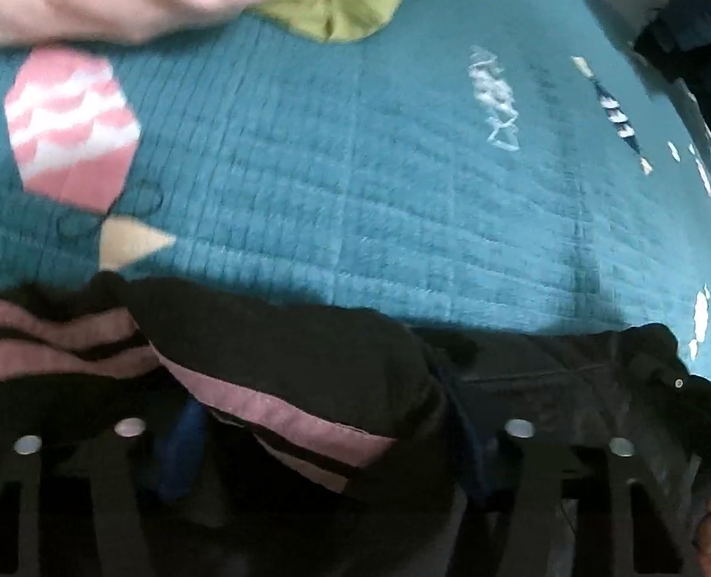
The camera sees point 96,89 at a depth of 0.123 m.
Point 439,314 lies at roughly 0.184 m from the camera.
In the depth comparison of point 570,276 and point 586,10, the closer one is point 570,276.
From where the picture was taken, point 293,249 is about 0.157 m away.
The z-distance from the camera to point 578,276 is 0.241 m.
